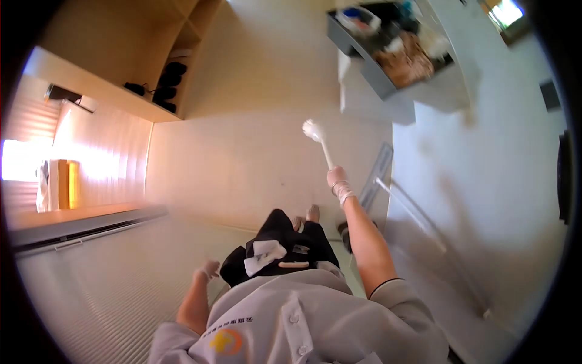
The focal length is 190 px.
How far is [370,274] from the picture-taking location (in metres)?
0.33

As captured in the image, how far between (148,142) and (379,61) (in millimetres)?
1953

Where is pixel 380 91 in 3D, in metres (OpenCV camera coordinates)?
(0.276, -0.258, 0.467)

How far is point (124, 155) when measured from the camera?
1494 millimetres

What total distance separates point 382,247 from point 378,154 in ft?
3.80

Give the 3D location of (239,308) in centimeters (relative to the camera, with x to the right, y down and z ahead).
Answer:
(-6.4, 17.1, 19.6)

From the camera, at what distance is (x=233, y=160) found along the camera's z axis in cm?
143.8

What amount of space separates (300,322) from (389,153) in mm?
1488

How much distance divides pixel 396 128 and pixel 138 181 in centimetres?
244.2

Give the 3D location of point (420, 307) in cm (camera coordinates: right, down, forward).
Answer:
(21.2, 20.8, 18.6)

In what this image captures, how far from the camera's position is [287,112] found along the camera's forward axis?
1.47 metres

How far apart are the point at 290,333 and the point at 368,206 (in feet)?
4.40

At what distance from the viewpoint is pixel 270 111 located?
1463mm

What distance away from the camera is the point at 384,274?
0.31m

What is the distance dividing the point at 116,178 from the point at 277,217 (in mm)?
2088

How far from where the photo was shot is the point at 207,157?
4.690 feet

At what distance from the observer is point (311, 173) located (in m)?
1.43

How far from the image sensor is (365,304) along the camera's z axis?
0.604 feet
